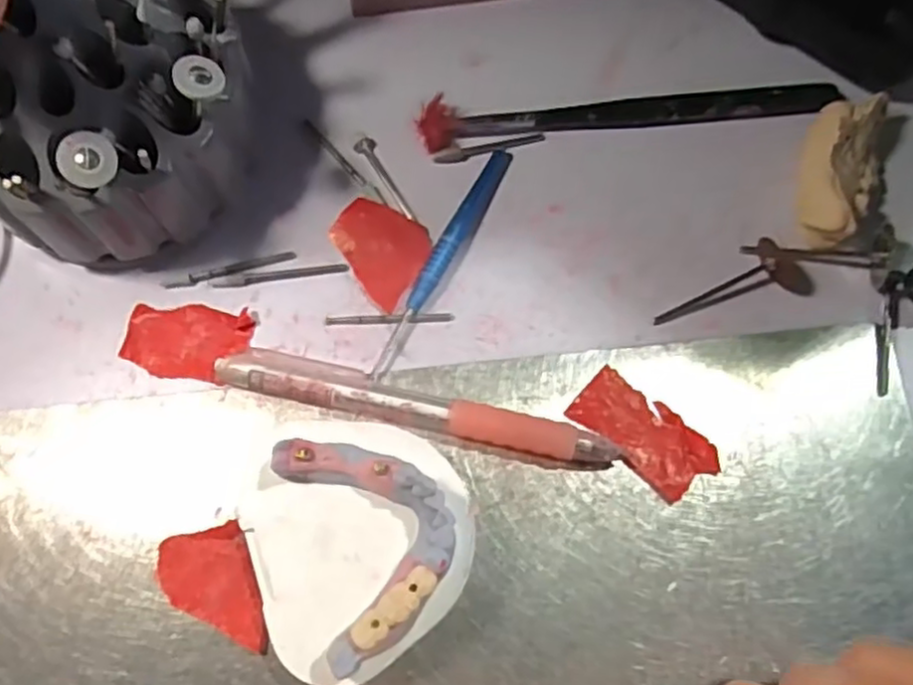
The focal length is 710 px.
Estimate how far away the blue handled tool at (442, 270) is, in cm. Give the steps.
Edge pixels: (507, 152), (372, 377)
Actual size parallel to the image plane ≈ 9.3 cm
Apparent size = √((507 − 372)² + (377 − 152)²) = 262 px
Depth = focal length × actual size ÷ apparent size = 710 × 9.3 ÷ 262 = 25.2 cm
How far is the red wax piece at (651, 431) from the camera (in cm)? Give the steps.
Edge pixels: (597, 373), (716, 474)
Actual size parallel to the image plane ≈ 5.2 cm
Apparent size = √((716 − 597)² + (474 − 373)²) = 156 px
Depth = focal length × actual size ÷ apparent size = 710 × 5.2 ÷ 156 = 23.7 cm
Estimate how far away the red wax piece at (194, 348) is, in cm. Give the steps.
Edge pixels: (125, 336), (248, 347)
Actual size parallel to the image plane ≈ 4.3 cm
Apparent size = √((248 − 125)² + (347 − 336)²) = 123 px
Depth = focal length × actual size ÷ apparent size = 710 × 4.3 ÷ 123 = 24.8 cm
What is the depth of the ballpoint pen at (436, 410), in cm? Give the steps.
Edge pixels: (215, 361), (618, 458)
Actual size parallel to the image plane ≈ 13.7 cm
Apparent size = √((618 − 215)² + (458 − 361)²) = 415 px
Depth = focal length × actual size ÷ apparent size = 710 × 13.7 ÷ 415 = 23.4 cm
